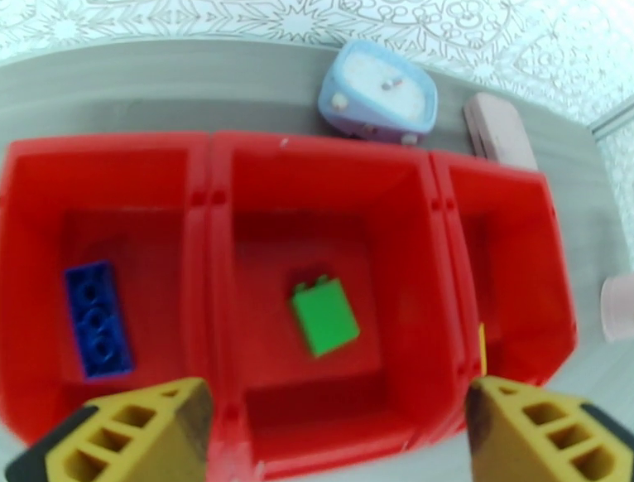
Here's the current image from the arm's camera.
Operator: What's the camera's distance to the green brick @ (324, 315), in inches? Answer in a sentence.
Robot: Relative to the camera, the green brick @ (324, 315) sits at a depth of 8.1 inches.
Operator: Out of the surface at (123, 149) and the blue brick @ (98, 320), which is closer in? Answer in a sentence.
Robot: Measured from the camera, the closer of the surface at (123, 149) and the blue brick @ (98, 320) is the surface at (123, 149).
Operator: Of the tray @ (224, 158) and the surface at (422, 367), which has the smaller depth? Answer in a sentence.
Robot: Of the tray @ (224, 158) and the surface at (422, 367), the shallower in depth is the tray @ (224, 158).
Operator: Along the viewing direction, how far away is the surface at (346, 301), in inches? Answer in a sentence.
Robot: The surface at (346, 301) sits 9.0 inches from the camera.
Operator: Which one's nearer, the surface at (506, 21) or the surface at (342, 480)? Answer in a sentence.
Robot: Checking the surface at (506, 21) against the surface at (342, 480), the one with less depth is the surface at (342, 480).
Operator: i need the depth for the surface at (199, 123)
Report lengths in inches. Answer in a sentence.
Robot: The estimated depth of the surface at (199, 123) from the camera is 9.2 inches.
